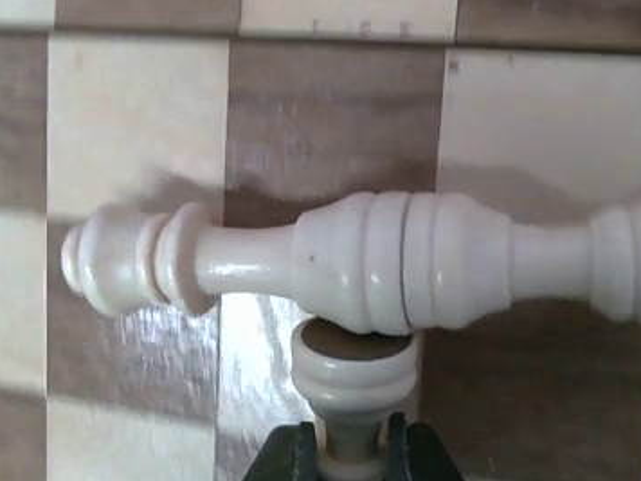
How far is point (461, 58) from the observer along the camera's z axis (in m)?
0.091

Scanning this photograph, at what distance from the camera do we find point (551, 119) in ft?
0.290

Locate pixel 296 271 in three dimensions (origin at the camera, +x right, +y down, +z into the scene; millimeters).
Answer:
(-3, 4, 87)

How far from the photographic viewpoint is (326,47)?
9.6 centimetres

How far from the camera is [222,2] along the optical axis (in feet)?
0.326

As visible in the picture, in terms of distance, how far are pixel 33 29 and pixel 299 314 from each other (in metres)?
0.061

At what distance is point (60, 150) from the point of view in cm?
11.0

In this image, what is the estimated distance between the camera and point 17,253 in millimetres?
116

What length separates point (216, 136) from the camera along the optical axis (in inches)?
4.03

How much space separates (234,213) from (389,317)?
3.1 cm

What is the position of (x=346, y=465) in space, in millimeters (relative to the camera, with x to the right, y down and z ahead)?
(3, 29, 92)

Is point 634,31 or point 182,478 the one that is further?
point 182,478

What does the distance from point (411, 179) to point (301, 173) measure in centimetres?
1.6

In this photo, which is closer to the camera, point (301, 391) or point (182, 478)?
point (301, 391)

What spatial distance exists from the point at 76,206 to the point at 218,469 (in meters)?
0.047

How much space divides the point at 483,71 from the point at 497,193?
1.6cm

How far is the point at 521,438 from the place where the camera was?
96mm

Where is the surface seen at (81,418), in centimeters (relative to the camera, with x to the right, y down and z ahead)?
(-3.9, 2.9, 11.7)

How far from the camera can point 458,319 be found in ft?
0.274
